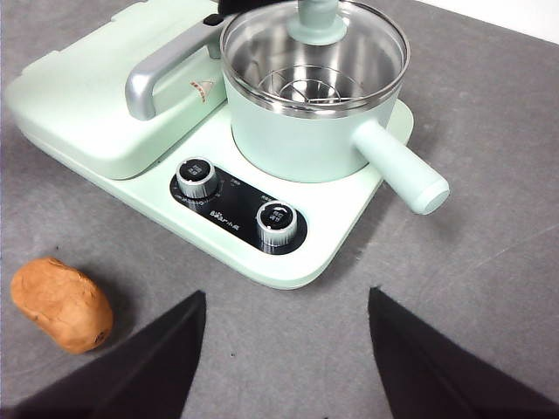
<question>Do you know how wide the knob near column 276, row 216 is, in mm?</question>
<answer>31 millimeters</answer>
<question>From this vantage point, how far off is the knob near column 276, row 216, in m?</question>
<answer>0.319 meters</answer>
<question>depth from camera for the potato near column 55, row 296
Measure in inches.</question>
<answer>12.0 inches</answer>
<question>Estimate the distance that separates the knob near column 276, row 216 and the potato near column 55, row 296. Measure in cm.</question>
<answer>18.1 centimeters</answer>
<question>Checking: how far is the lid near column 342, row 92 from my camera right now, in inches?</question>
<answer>15.2 inches</answer>
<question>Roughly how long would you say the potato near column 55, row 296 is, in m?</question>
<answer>0.089 meters</answer>
